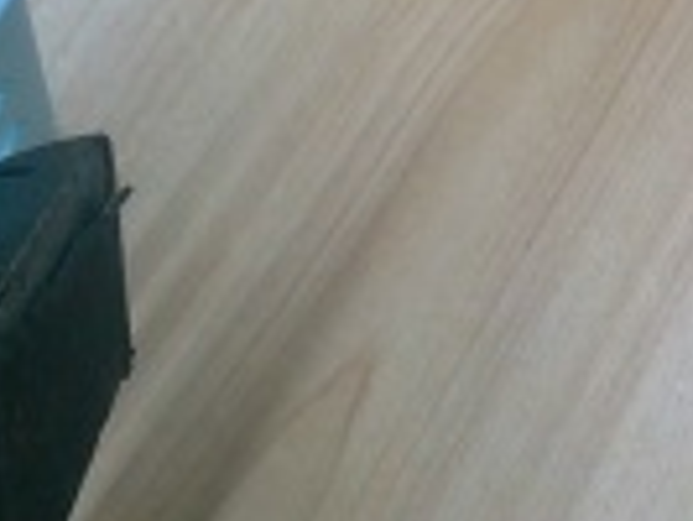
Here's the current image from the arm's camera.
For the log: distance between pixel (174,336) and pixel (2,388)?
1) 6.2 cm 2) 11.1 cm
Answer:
2)
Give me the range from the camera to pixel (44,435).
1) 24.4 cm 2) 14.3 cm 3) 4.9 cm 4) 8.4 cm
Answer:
4)
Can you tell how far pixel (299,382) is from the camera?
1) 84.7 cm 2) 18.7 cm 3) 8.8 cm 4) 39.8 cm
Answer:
2)
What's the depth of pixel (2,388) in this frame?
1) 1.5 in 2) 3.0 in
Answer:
2)
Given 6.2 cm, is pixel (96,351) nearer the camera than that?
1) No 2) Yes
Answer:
1)
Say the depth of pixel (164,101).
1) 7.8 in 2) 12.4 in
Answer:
1)
